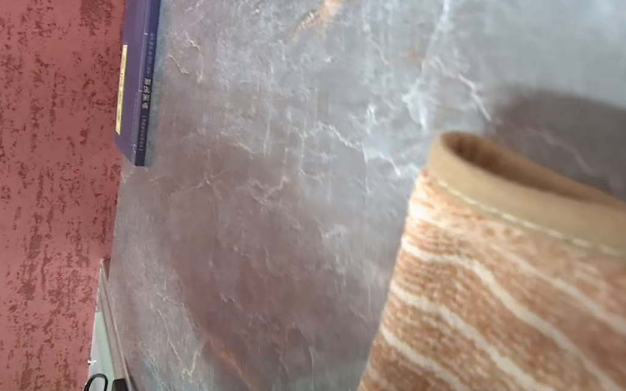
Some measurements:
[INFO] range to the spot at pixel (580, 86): 8 centimetres.
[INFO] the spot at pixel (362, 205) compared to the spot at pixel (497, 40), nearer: The spot at pixel (497, 40).
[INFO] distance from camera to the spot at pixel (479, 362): 9 centimetres.
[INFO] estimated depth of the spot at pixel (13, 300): 62 centimetres.
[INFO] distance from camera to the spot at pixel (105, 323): 59 centimetres.
